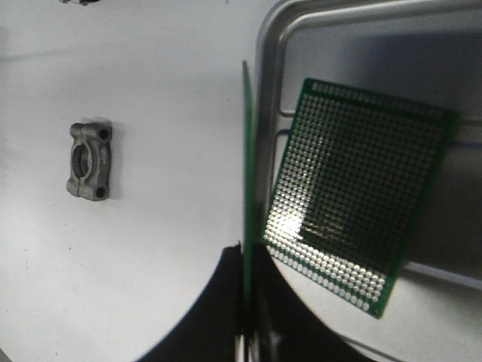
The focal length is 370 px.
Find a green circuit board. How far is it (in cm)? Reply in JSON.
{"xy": [364, 154], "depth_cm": 14.1}
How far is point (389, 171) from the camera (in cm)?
13.5
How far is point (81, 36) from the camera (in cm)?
27.5
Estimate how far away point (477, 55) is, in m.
0.12
